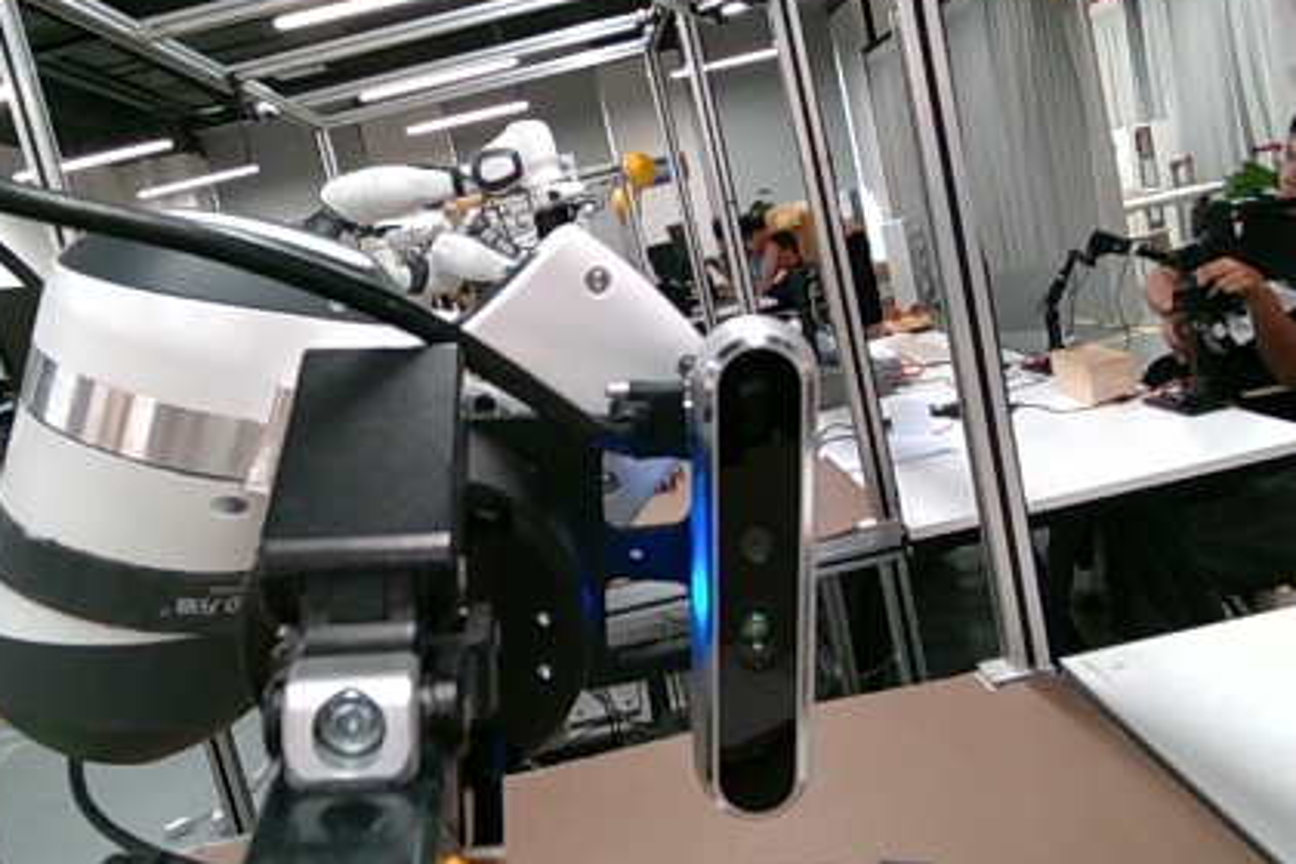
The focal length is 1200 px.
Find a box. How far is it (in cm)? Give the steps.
Position in the image: (1093, 371)
Opposite edges: (1053, 374), (1137, 374)
Size in pixels = 1137 - 1053 = 84 px
True size ≈ 17.2 cm
Distance = focal length × true size / size in pixels = 1200 × 17.2 / 84 = 245.7 cm
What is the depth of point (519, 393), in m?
0.25
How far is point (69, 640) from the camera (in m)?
0.30
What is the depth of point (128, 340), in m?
0.28
